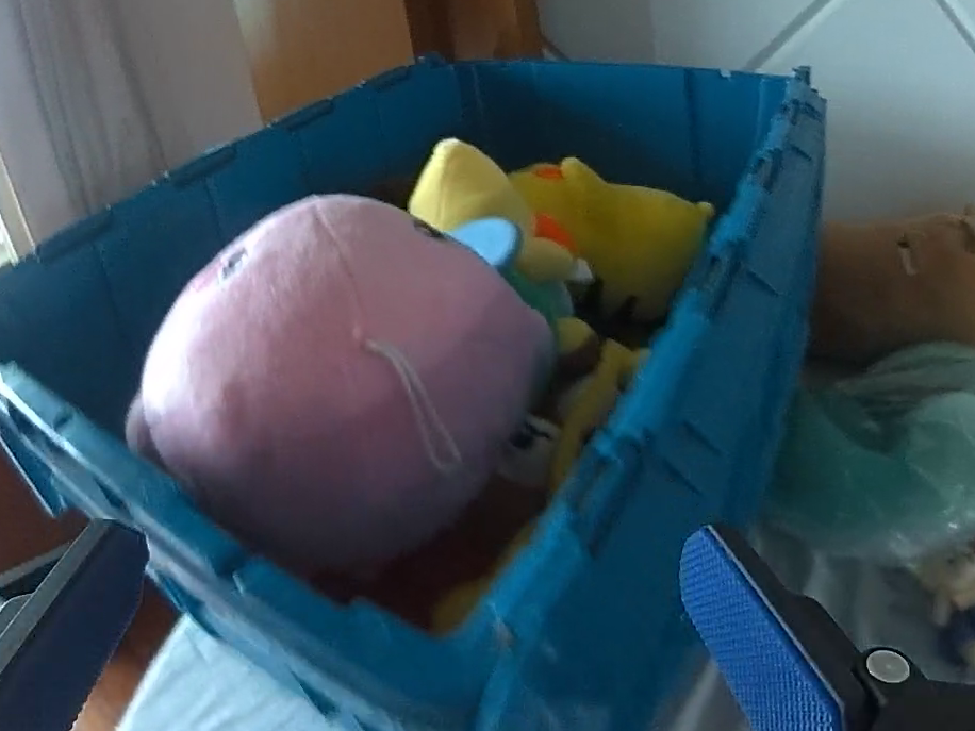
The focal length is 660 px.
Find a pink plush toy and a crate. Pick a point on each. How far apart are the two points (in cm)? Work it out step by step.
Pink plush toy: pixel (341, 378), depth ≈ 21.9 cm
Crate: pixel (530, 709), depth ≈ 12.2 cm
Gap in the image plane ≈ 8.1 cm
Depth gap = 21.9 − 12.2 = 9.7 cm
Distance = √(gap in the image plane² + depth gap²) = √(8.1² + 9.7²) = 12.6 cm
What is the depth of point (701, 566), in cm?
10.3
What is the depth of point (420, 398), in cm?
22.7
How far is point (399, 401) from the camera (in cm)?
22.3
